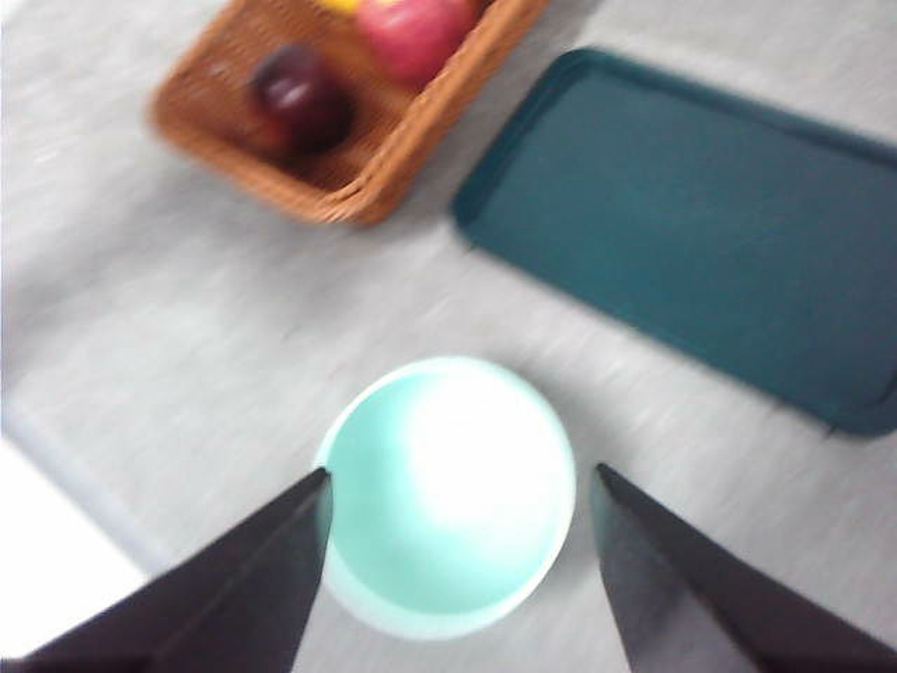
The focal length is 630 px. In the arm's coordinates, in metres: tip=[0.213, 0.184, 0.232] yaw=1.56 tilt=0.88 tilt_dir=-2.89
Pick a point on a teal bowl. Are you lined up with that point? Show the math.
Teal bowl: at (449, 491)
Going straight down, the gripper lands at: (587, 586)
Offset right in the image ≈ -0.063 m
Offset up in the image ≈ 0.043 m
Image right, in the arm's axes = (cos(yaw), sin(yaw)) = (cos(1.56), sin(1.56)) = (0.011, 1.000)
Image up, in the arm's axes = (-sin(yaw), cos(yaw)) = (-1.000, 0.011)
Move = offset right × image right + offset up × image up = -0.063 × (0.011, 1.000) + 0.043 × (-1.000, 0.011) = (-0.044, -0.063) m
Target = tip + move = (0.213, 0.184) + (-0.044, -0.063) = (0.169, 0.121) m
Distance to move = √((-0.044)² + (-0.063)²) = 0.077 m
Lined up (within 0.02 m)? 0.077 ≥ 0.02, so no
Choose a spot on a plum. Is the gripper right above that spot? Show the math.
Plum: at (297, 97)
Going straight down, the gripper lands at: (587, 586)
Offset right in the image ≈ -0.145 m
Offset up in the image ≈ 0.275 m
Image right, in the arm's axes = (cos(yaw), sin(yaw)) = (cos(1.56), sin(1.56)) = (0.011, 1.000)
Image up, in the arm's axes = (-sin(yaw), cos(yaw)) = (-1.000, 0.011)
Move = offset right × image right + offset up × image up = -0.145 × (0.011, 1.000) + 0.275 × (-1.000, 0.011) = (-0.277, -0.142) m
Target = tip + move = (0.213, 0.184) + (-0.277, -0.142) = (-0.064, 0.042) m
Distance to move = √((-0.277)² + (-0.142)²) = 0.311 m
Lined up (within 0.02 m)? 0.311 ≥ 0.02, so no
